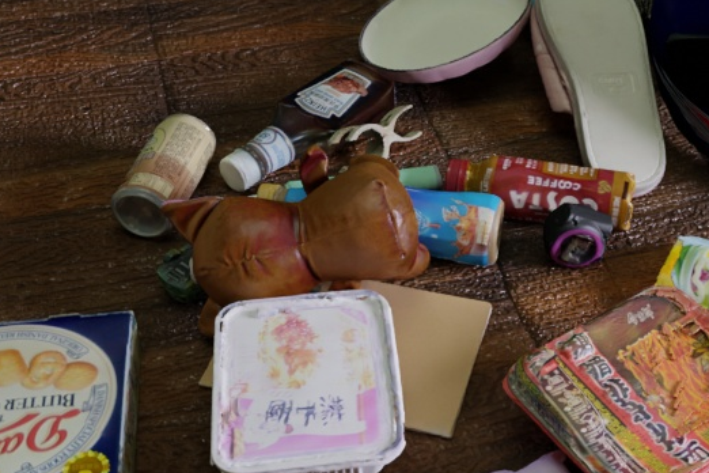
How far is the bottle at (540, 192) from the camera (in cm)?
116.1
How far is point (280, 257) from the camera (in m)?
0.97
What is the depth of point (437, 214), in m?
1.08
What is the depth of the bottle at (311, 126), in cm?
121.7
